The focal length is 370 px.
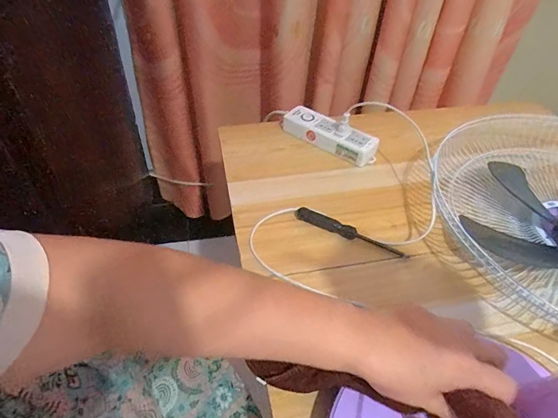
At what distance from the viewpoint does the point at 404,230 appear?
53.5cm

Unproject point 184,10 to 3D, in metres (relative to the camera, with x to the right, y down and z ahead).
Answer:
(-0.198, -0.415, 0.760)

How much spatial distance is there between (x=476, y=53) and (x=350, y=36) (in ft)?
0.990

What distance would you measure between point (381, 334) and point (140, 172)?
3.209 ft

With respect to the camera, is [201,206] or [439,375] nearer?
[439,375]

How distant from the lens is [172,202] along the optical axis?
117.3cm

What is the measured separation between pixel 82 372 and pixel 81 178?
2.546 ft

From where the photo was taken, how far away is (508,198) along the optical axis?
1.856ft

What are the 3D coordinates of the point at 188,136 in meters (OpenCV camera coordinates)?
(-0.252, -0.201, 1.003)

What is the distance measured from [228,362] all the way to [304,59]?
0.650 metres

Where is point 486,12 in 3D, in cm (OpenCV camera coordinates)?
(44.8, -42.5, 81.0)

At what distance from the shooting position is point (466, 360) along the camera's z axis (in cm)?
28.6

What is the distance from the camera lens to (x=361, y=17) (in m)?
0.782

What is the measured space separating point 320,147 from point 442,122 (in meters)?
0.269

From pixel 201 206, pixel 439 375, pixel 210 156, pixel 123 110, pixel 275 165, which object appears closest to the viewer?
pixel 439 375

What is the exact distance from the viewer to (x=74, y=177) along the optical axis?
1.027 m

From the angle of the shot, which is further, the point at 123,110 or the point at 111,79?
the point at 123,110

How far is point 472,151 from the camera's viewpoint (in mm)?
633

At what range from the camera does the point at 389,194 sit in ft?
1.908

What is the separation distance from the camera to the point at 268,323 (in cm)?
26.8

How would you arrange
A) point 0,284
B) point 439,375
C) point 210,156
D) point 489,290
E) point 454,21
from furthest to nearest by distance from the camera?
point 210,156
point 454,21
point 489,290
point 439,375
point 0,284

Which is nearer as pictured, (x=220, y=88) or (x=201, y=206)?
(x=220, y=88)

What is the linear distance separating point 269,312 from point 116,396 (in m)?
0.287
